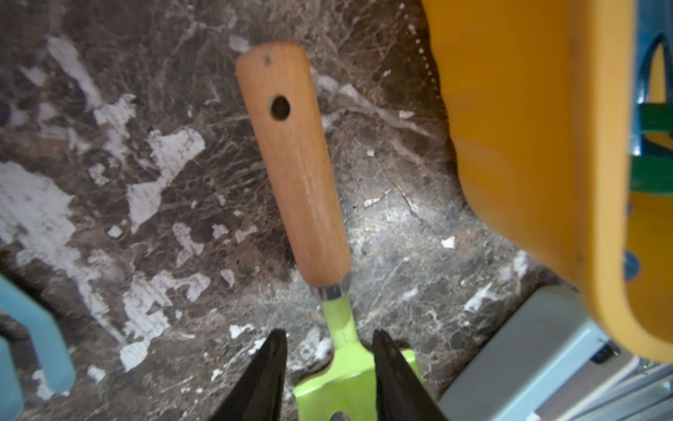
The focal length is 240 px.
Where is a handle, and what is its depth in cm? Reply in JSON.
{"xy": [272, 69], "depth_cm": 6.7}
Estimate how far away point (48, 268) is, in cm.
10.1
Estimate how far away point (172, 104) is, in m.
0.088
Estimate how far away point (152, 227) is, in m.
0.101
